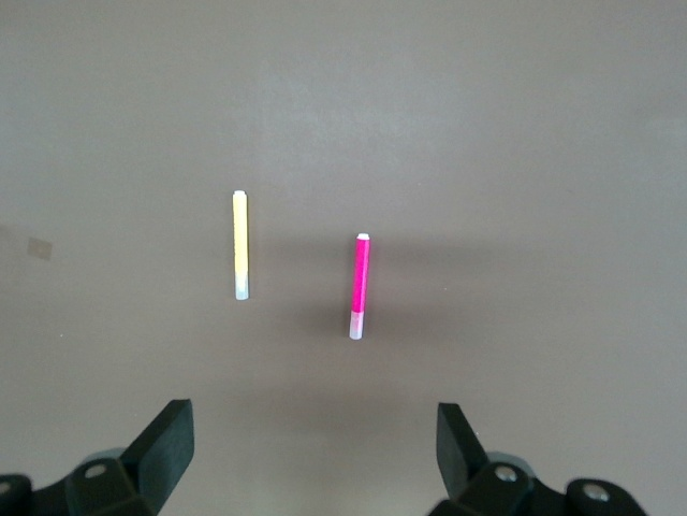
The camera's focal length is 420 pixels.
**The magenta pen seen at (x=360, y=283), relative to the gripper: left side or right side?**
Right.

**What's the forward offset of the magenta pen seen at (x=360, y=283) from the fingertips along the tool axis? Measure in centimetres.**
34.8 cm from the fingertips.

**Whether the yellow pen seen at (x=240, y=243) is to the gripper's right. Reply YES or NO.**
NO

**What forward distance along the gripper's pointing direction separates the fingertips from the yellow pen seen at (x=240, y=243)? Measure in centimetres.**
The yellow pen seen at (x=240, y=243): 35.0 cm.

